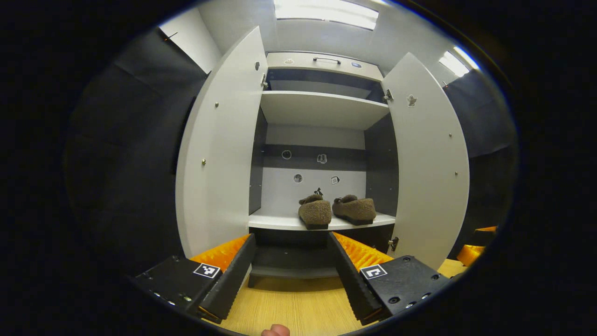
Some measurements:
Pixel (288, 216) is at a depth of 50.7 cm.
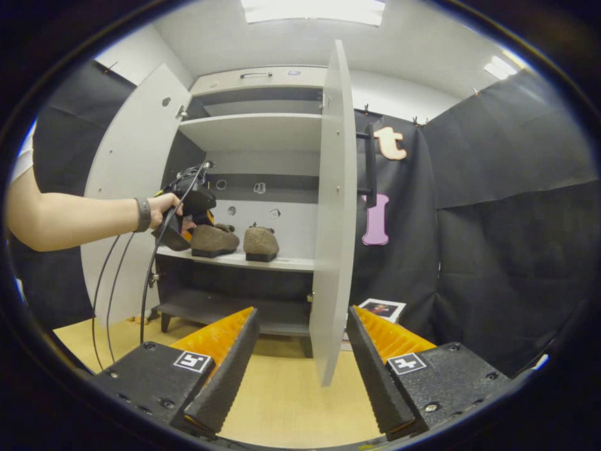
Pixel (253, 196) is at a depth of 74.7 cm.
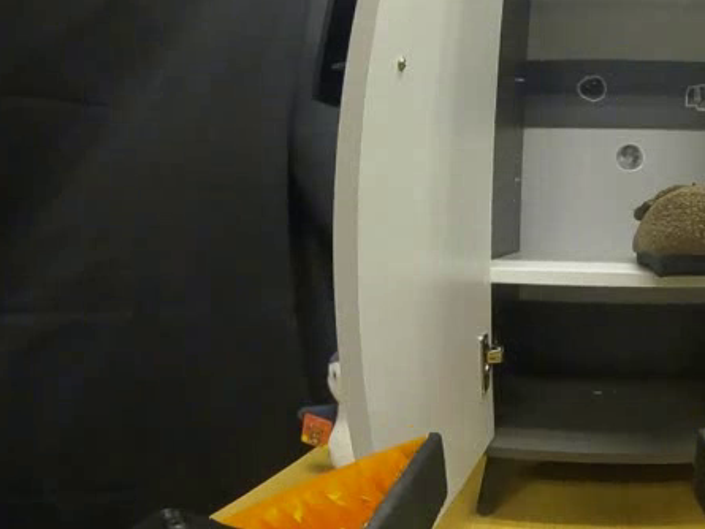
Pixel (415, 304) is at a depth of 33.5 cm.
